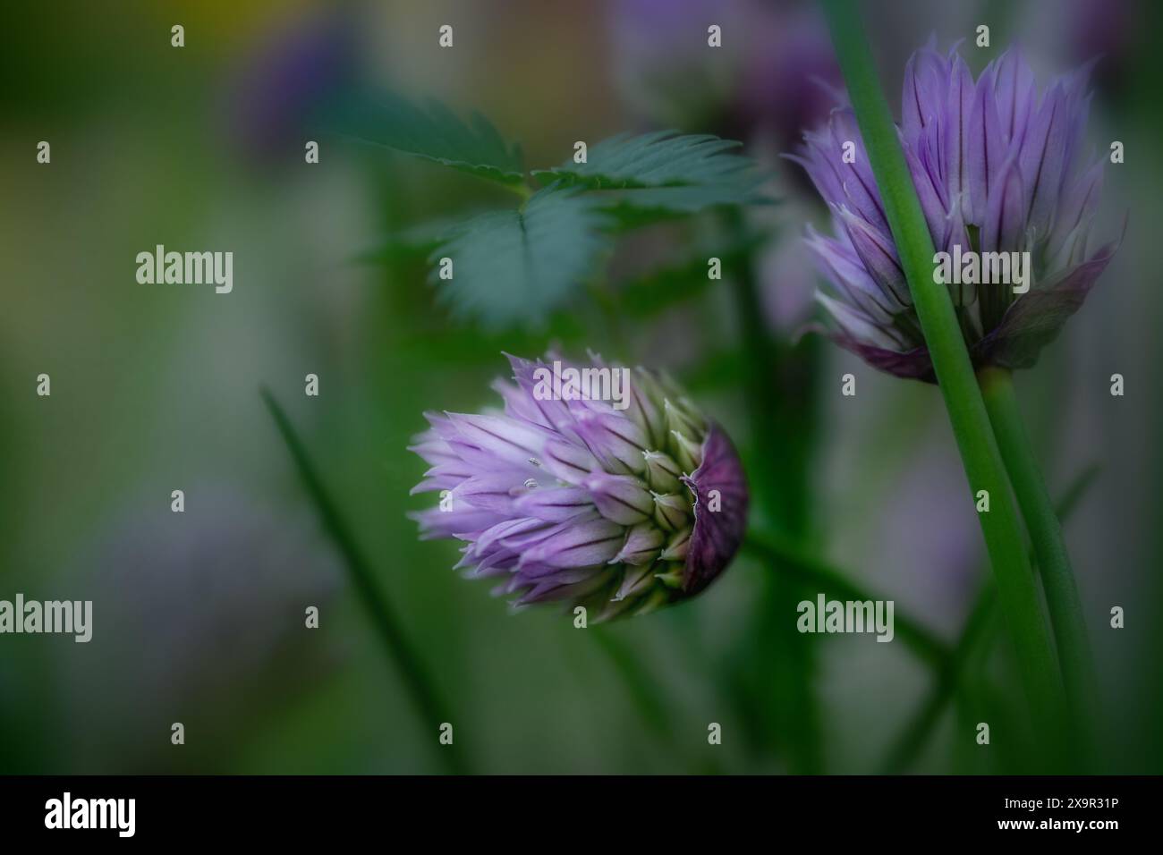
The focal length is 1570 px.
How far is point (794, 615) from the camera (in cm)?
21.3
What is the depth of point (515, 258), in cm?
14.8
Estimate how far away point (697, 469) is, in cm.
16.8
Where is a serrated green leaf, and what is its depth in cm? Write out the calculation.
Position in the image: (659, 163)
Opposite edges: (534, 173), (751, 161)
Span in pixels = √((751 - 534)² + (173 - 161)²) = 217 px
Real span ≈ 2.2 cm
Depth = focal length × real span / span in pixels = 1570 × 2.2 / 217 = 15.9 cm
